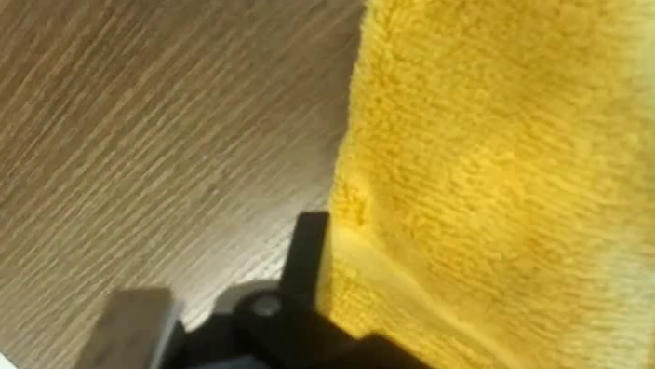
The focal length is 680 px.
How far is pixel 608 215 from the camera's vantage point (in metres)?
0.156

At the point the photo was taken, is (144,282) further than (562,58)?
Yes

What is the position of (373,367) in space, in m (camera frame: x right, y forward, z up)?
(0.006, 0.093, -0.025)

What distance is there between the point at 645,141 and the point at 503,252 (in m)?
0.043

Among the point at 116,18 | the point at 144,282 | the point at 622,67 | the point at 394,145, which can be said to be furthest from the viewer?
the point at 144,282

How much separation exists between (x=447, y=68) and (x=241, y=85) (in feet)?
0.215

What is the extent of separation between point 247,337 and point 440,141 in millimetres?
77

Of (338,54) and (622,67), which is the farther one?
(338,54)

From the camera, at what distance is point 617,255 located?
158 mm

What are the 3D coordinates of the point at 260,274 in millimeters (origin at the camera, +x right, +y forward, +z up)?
(-21, 228, -29)

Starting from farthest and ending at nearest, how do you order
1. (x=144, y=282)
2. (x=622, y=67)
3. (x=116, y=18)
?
(x=144, y=282)
(x=116, y=18)
(x=622, y=67)

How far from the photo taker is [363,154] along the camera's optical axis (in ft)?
0.575

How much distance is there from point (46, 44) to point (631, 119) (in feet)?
0.565

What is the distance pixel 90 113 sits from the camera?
0.225 meters

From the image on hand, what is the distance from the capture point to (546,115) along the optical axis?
6.07 inches

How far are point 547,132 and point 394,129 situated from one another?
0.038m

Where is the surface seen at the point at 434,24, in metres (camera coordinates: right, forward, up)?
(0.025, 0.157, 0.037)

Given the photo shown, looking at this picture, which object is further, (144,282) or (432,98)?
(144,282)

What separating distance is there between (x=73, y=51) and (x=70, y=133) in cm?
2.9

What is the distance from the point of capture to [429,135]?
0.166 metres

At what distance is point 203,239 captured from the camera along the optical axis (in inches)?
9.09

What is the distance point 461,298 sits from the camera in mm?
175

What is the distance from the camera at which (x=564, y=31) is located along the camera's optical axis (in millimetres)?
146
